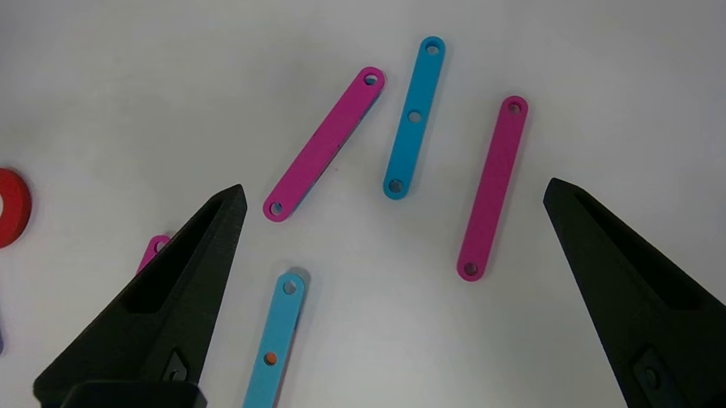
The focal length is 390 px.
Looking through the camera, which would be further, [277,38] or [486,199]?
[277,38]

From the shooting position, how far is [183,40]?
313mm

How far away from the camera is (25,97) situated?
1.082ft

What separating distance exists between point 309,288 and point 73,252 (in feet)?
0.641

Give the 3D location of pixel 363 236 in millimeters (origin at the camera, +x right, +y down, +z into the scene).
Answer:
(0, 23, 274)

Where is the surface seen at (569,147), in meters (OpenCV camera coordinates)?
(0.139, -0.038, 0.261)

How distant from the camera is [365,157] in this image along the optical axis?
11.05 inches

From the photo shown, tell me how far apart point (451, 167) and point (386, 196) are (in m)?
0.049

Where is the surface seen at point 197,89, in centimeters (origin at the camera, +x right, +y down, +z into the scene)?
(-13.0, -9.0, 30.7)

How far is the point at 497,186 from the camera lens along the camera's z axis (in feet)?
0.849

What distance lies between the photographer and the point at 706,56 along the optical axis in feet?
0.836

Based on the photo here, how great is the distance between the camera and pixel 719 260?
0.787ft

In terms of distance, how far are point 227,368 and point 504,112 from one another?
0.264 meters

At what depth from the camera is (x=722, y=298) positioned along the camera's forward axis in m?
0.238

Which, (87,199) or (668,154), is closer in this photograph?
(668,154)

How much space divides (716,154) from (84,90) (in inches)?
18.34

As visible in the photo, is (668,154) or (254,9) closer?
(668,154)

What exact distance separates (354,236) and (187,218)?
0.129 meters

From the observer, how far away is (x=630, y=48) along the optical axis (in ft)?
0.861

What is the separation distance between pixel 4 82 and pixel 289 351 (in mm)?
334

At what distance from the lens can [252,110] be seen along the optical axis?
298 mm
